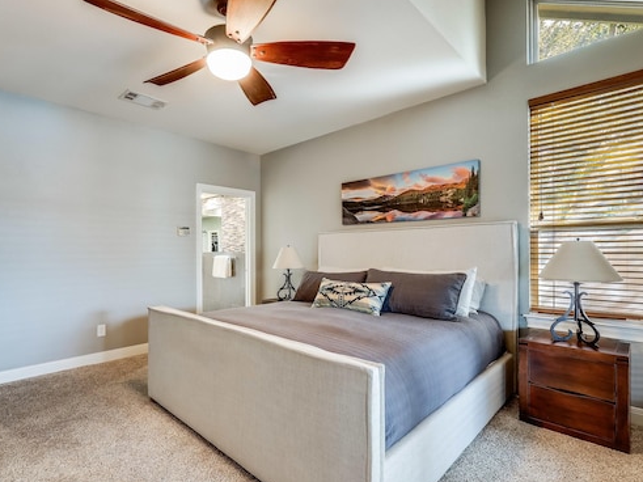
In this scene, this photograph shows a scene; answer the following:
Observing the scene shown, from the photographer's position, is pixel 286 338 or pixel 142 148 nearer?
pixel 286 338

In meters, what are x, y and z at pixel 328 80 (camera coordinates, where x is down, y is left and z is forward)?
(-1.28, -0.04, 2.89)

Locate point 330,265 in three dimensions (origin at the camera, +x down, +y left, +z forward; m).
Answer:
(0.28, -0.09, 4.01)

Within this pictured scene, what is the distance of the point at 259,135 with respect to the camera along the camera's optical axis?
13.7 ft

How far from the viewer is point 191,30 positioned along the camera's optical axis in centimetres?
219

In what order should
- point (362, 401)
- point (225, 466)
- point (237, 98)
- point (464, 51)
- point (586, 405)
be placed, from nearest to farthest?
point (362, 401), point (225, 466), point (586, 405), point (464, 51), point (237, 98)

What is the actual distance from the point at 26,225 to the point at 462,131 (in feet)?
13.0

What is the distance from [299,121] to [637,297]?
313 cm

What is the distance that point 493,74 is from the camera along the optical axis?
121 inches

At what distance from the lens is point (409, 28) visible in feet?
7.40

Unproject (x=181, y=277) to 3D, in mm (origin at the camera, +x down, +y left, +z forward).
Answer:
(436, 1684, 4069)

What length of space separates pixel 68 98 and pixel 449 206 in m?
3.58

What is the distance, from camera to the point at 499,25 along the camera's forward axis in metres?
3.05

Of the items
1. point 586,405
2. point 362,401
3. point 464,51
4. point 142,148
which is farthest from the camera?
point 142,148

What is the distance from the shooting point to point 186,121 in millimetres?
3675

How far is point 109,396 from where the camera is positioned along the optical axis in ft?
8.45

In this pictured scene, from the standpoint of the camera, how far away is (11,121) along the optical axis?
292 centimetres

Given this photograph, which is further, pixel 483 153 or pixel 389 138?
pixel 389 138

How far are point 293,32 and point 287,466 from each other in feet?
7.89

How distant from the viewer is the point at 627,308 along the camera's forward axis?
8.15 feet

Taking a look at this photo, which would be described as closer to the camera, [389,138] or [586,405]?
[586,405]

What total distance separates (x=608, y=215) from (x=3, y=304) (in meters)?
4.74

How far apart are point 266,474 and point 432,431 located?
80cm
